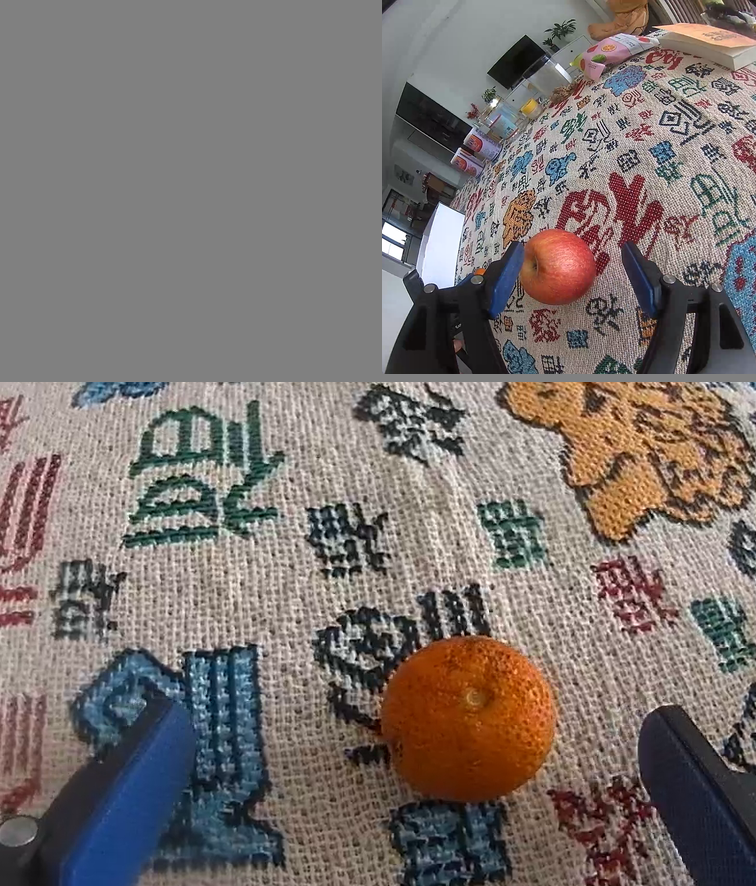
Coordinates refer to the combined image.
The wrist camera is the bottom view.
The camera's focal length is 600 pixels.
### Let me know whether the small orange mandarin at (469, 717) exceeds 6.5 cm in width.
No.

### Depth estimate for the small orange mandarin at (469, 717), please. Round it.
About 10 cm.

